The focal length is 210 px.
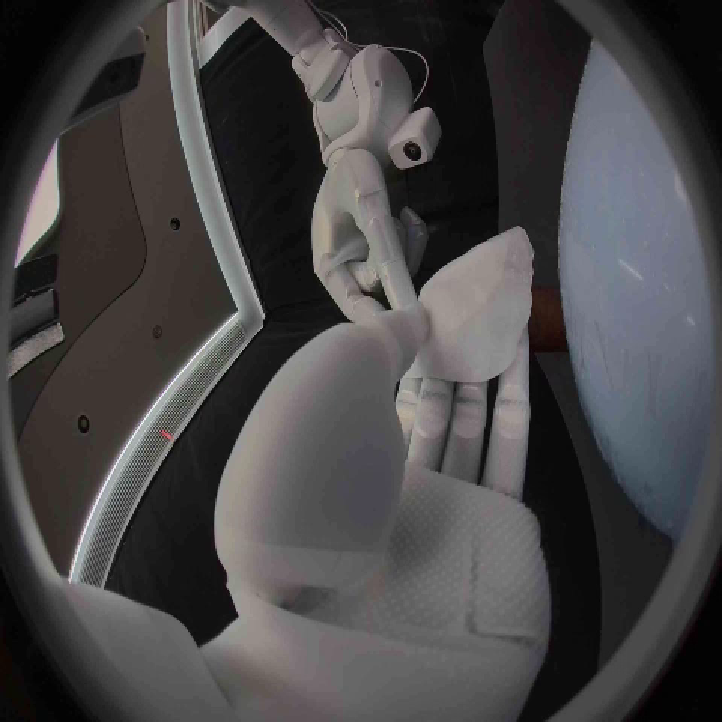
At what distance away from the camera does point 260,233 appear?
3.972 feet

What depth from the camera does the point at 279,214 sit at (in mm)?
1102

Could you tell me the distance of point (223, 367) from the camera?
3.992 feet

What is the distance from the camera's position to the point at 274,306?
1.530 m

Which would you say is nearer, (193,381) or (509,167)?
(509,167)

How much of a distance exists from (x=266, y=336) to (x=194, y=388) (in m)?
0.590

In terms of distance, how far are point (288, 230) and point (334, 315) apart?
21.37 inches

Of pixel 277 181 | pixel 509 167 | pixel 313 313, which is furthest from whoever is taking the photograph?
pixel 313 313

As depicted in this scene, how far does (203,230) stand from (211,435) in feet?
3.467

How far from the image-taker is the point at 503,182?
0.406 metres

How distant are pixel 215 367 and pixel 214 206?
0.909 meters

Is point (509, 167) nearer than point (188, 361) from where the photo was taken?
Yes

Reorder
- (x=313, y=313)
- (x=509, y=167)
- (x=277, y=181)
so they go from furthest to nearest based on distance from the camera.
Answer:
1. (x=313, y=313)
2. (x=277, y=181)
3. (x=509, y=167)

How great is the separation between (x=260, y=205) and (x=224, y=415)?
1078mm

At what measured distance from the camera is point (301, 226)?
1119 millimetres

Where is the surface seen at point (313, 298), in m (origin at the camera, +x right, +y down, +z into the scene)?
(-0.349, -0.360, 1.394)

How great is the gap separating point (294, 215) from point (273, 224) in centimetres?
18.2

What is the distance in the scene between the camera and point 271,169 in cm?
94.1

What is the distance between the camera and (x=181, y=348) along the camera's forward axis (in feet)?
3.164

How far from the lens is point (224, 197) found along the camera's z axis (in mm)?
1066

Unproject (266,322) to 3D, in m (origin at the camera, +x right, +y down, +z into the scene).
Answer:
(-0.778, -0.254, 1.534)

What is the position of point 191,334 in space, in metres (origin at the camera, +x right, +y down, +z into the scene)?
(-1.093, -0.138, 1.025)
